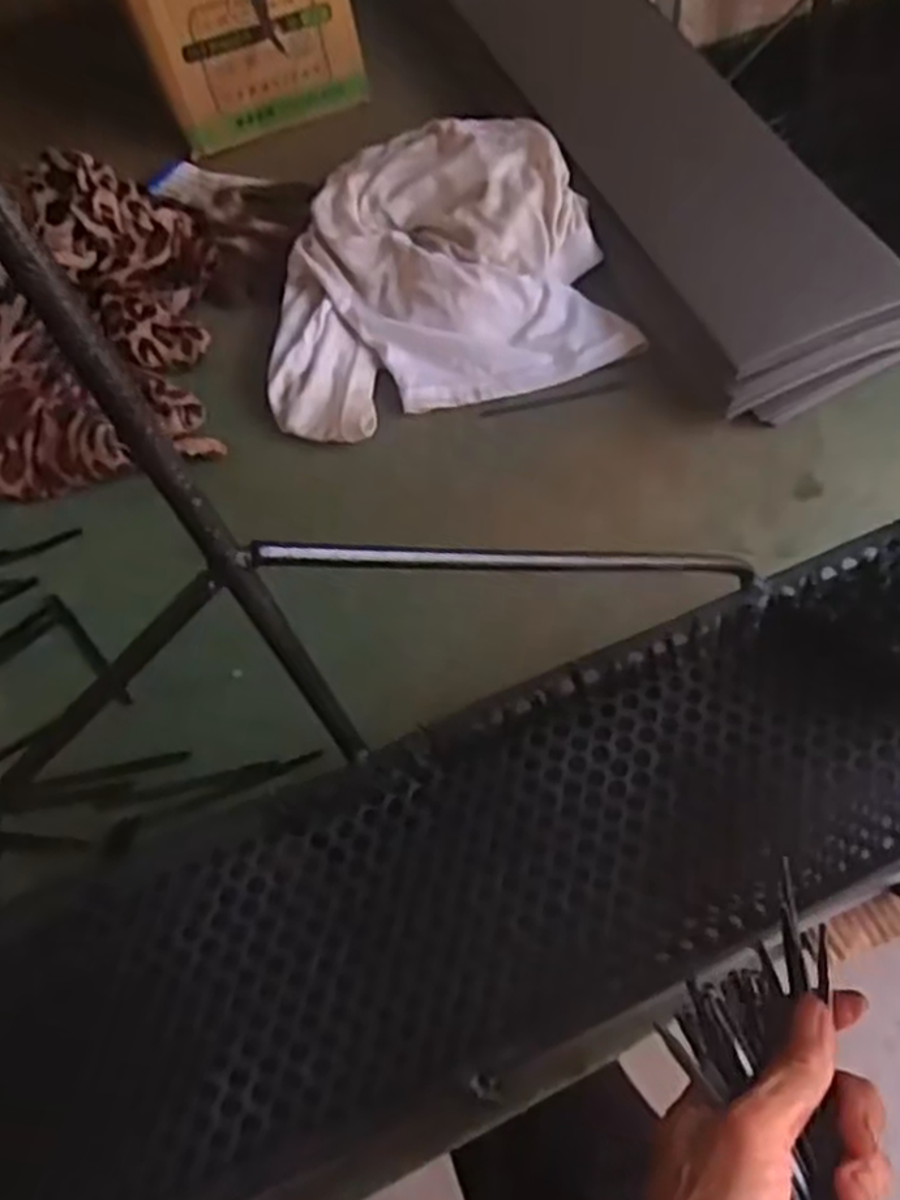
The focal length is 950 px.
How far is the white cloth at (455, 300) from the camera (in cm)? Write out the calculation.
Edges: (266, 385), (601, 251)
Real span ≈ 25.5 cm
Span in pixels = √((601 - 266)² + (385 - 251)²) = 361 px
Distance from the camera = focal length · real span / span in pixels = 950 · 25.5 / 361 = 67.1 cm
